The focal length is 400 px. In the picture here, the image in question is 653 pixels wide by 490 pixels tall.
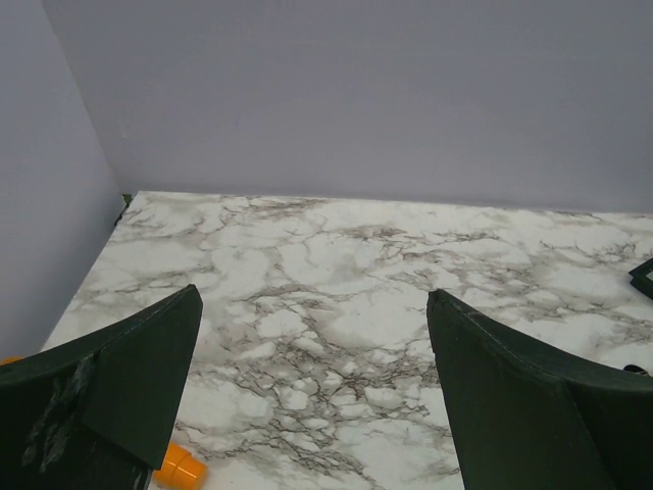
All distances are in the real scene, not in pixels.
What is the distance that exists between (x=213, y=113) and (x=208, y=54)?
0.082m

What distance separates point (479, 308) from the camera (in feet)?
1.674

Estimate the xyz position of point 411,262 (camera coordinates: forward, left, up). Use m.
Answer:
(0.565, -0.116, -0.018)

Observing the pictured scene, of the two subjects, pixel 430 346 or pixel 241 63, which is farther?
pixel 241 63

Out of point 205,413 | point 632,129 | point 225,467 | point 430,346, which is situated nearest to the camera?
point 225,467

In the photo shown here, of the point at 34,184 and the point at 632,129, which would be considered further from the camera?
the point at 632,129

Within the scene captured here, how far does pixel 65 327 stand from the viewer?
18.43 inches

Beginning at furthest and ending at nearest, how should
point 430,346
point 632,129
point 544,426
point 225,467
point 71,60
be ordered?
point 632,129 > point 71,60 > point 430,346 > point 225,467 > point 544,426

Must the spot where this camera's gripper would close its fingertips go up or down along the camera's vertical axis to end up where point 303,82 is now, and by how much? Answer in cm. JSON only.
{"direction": "up", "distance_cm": 24.8}

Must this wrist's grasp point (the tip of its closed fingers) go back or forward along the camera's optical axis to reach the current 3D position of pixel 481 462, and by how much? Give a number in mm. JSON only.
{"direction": "back", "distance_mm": 51}

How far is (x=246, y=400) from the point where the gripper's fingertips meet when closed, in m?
0.308

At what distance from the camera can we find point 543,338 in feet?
1.576

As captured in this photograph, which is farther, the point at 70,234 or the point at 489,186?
the point at 489,186

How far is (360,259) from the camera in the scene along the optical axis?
565 mm

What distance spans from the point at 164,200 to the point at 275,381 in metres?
0.374

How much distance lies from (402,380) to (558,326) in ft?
0.720

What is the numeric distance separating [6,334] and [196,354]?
20.4cm

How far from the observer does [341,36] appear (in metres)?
0.502

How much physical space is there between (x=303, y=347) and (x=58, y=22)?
1.660 feet

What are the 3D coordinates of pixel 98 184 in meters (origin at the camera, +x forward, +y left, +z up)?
(0.608, 0.354, 0.101)

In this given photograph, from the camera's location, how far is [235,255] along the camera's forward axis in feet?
1.848

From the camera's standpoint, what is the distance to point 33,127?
1.539ft

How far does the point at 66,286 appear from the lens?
20.78 inches

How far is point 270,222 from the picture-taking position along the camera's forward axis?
2.026ft

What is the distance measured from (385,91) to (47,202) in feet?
1.517

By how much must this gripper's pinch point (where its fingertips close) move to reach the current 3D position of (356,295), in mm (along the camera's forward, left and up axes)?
(369, -42, -40)

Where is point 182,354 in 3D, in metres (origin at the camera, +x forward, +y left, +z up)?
(0.131, 0.048, -0.034)
